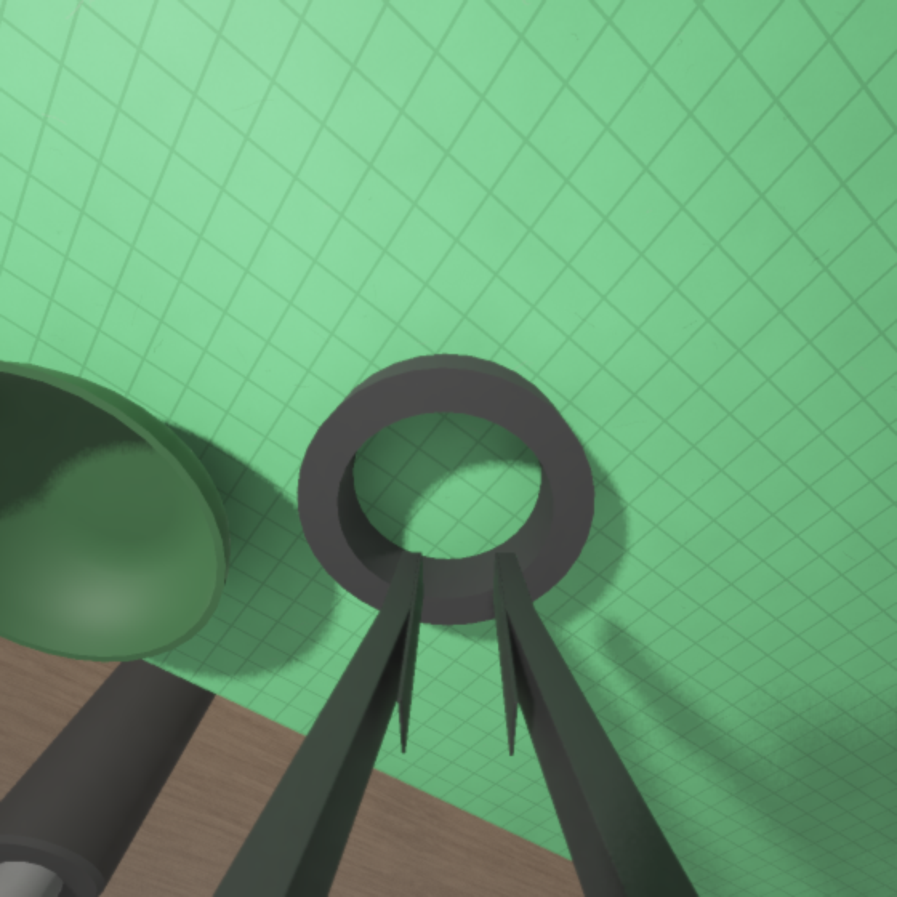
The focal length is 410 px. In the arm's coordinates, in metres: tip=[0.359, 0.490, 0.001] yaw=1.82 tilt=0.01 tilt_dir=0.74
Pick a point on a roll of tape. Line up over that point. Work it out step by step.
Roll of tape: pixel (458, 577)
Going straight down, the gripper lands at: (458, 484)
Offset right in the picture ≈ 0.001 m
Offset up in the picture ≈ -0.036 m
Picture right, in the arm's axes = (cos(yaw), sin(yaw)) = (cos(1.82), sin(1.82)) = (-0.247, 0.969)
Picture up, in the arm's axes = (-sin(yaw), cos(yaw)) = (-0.969, -0.247)
Move = offset right × picture right + offset up × picture up = 0.001 × (-0.247, 0.969) + (-0.036) × (-0.969, -0.247) = (0.035, 0.010) m
New position = tip + move = (0.359, 0.490) + (0.035, 0.010) = (0.394, 0.500) m
Length of the move = √(0.035² + 0.010²) = 0.036 m
Lined up to begin with (within 0.02 m)? 0.036 ≥ 0.02, so no
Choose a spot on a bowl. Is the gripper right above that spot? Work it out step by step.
Bowl: pixel (101, 522)
Going straight down, the gripper lands at: (458, 484)
Offset right in the picture ≈ -0.150 m
Offset up in the picture ≈ -0.018 m
Picture right, in the arm's axes = (cos(yaw), sin(yaw)) = (cos(1.82), sin(1.82)) = (-0.247, 0.969)
Picture up, in the arm's axes = (-sin(yaw), cos(yaw)) = (-0.969, -0.247)
Move = offset right × picture right + offset up × picture up = -0.150 × (-0.247, 0.969) + (-0.018) × (-0.969, -0.247) = (0.054, -0.141) m
New position = tip + move = (0.359, 0.490) + (0.054, -0.141) = (0.413, 0.349) m
Length of the move = √(0.054² + (-0.141)²) = 0.151 m
Lined up (within 0.02 m)? 0.151 ≥ 0.02, so no
